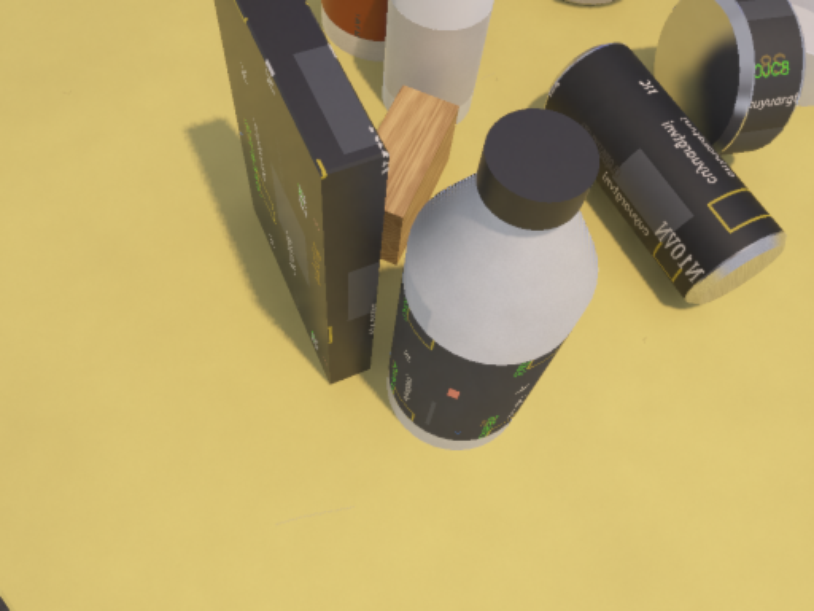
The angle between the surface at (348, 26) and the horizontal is 90°.
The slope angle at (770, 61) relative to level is 37°.
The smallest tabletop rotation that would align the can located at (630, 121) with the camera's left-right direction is 62°.
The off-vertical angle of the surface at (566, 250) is 28°.
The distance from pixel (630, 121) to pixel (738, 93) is 5 centimeters.
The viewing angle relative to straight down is 27°.
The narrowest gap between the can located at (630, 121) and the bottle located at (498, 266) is 8 centimeters.
